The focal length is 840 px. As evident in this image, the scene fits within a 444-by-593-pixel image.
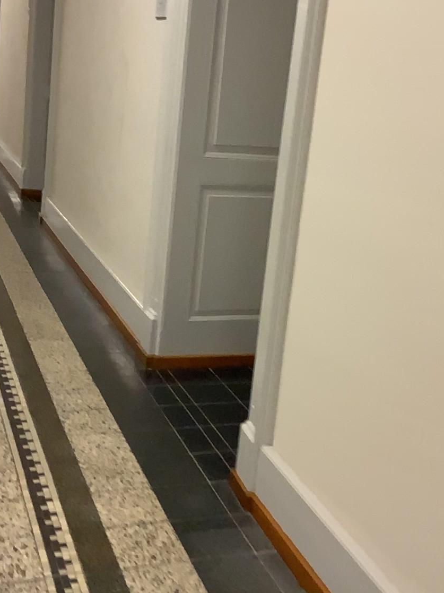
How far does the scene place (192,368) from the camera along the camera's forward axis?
3.80m

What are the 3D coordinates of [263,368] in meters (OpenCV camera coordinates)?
(0.13, 0.22, 2.67)

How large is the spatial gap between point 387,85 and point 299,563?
1.32 metres

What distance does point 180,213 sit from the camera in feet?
11.6

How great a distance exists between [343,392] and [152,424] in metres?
1.14

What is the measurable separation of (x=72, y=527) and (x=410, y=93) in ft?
5.03

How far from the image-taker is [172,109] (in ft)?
11.3

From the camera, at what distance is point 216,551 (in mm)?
2473

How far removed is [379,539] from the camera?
83.0 inches

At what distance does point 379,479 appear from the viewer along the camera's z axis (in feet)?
6.91

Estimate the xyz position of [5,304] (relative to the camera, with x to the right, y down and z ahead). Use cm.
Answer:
(-114, 4, 444)

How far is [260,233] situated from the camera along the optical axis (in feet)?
12.6

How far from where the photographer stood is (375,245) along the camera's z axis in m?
2.11

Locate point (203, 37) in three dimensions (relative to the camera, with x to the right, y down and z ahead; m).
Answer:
(-0.07, -1.06, 3.41)

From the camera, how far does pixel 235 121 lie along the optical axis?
3.58m

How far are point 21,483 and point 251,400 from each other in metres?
0.77
